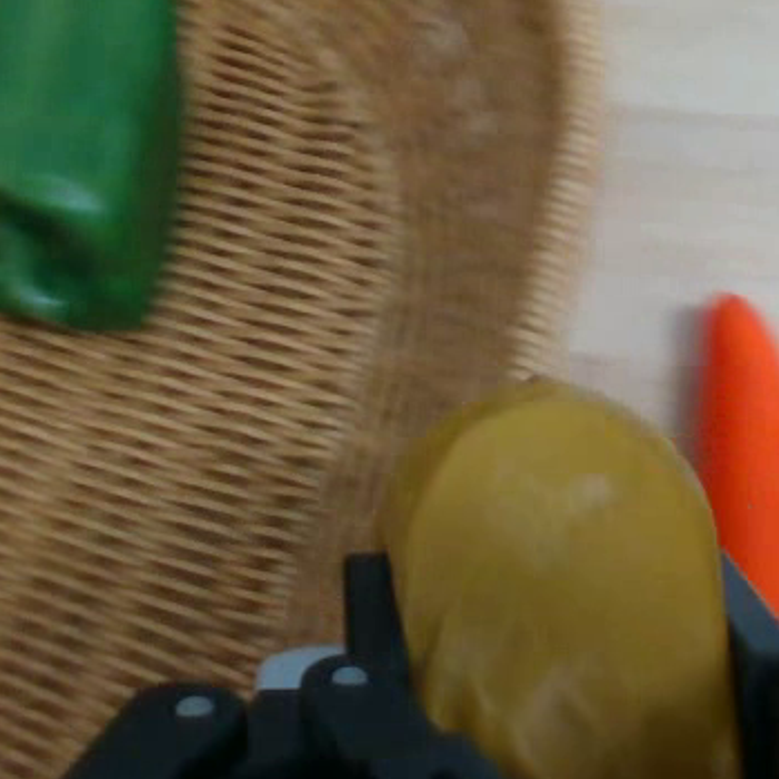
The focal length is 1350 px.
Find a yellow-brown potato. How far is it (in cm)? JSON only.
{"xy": [563, 608], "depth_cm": 15.5}
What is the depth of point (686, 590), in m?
0.157
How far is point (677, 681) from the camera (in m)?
0.152
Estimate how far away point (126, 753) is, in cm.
13.2
